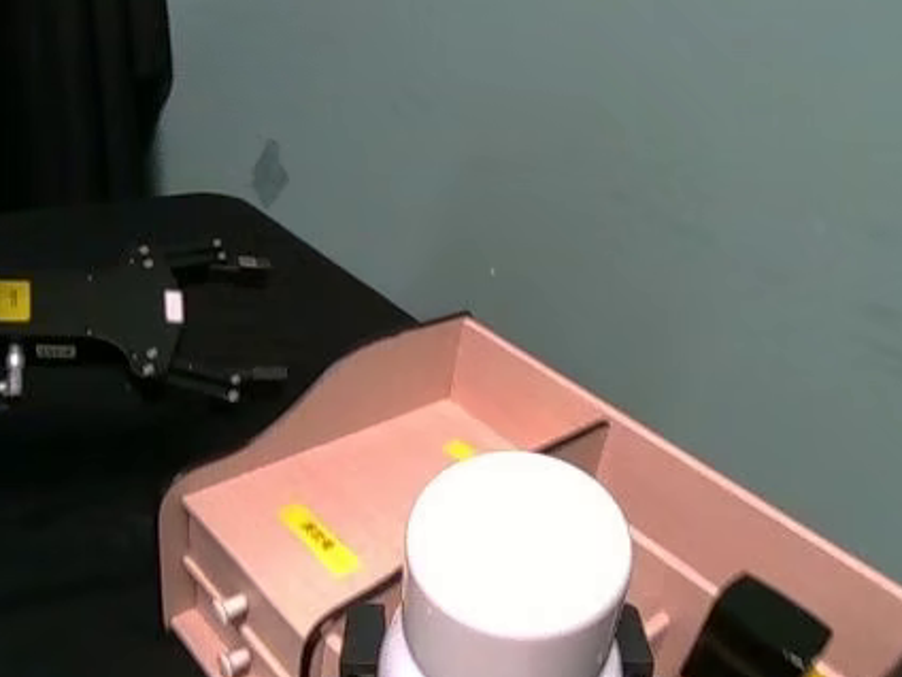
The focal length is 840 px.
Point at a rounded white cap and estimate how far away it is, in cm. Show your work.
Position in the image: (518, 539)
Endpoints: (406, 576), (624, 591)
Apparent size = sqrt((624 - 406)^2 + (591 - 576)^2) = 219 px
Actual size: about 3.1 cm
Distance = focal length * actual size / apparent size = 840 * 3.1 / 219 = 11.9 cm
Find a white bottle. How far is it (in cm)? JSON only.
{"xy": [498, 661], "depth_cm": 11.6}
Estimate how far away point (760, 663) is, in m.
0.283
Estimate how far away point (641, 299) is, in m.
0.583
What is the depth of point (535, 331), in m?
0.667
